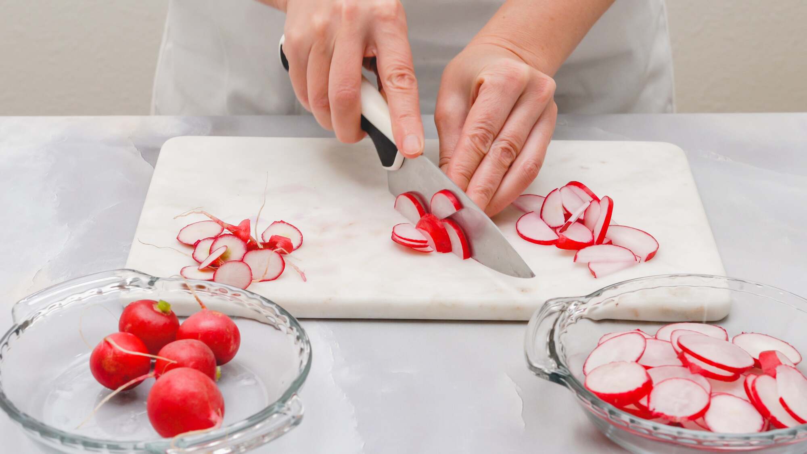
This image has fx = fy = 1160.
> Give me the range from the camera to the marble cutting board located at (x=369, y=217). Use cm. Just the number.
89.1
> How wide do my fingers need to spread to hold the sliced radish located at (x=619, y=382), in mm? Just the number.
40
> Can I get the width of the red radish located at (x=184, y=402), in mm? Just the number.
42
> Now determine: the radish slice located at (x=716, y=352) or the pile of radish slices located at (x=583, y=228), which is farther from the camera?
pile of radish slices
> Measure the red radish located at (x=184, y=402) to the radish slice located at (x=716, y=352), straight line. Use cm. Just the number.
30.1
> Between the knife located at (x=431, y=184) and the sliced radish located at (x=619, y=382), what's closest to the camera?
sliced radish
